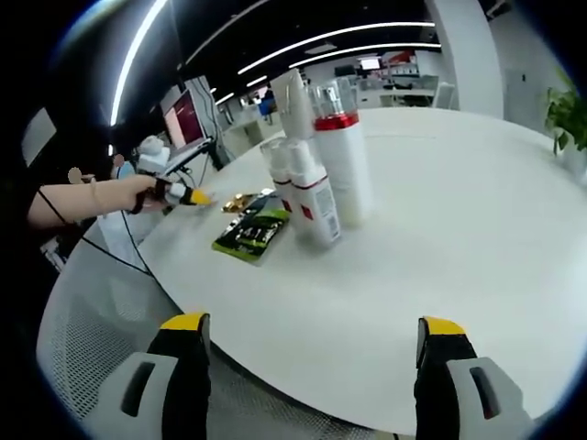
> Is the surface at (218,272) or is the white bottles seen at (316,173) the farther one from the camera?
surface at (218,272)
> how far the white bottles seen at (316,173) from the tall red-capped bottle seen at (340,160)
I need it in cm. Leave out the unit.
3.4
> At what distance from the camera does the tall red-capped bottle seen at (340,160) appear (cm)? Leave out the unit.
17.7
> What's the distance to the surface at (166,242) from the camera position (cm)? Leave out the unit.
37.7
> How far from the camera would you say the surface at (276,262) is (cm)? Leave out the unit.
22.6
